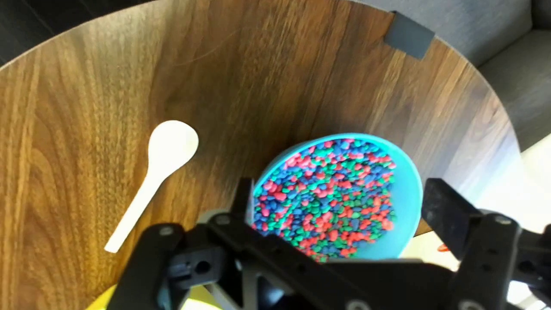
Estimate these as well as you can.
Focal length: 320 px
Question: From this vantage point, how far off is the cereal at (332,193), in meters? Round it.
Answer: About 0.30 meters

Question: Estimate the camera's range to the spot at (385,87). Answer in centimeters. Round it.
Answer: About 31 centimeters

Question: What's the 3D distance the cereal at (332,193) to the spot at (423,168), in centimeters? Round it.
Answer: About 13 centimeters

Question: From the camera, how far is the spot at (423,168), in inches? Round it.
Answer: About 14 inches

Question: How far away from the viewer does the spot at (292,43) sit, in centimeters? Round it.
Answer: About 27 centimeters

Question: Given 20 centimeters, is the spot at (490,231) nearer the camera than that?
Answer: Yes

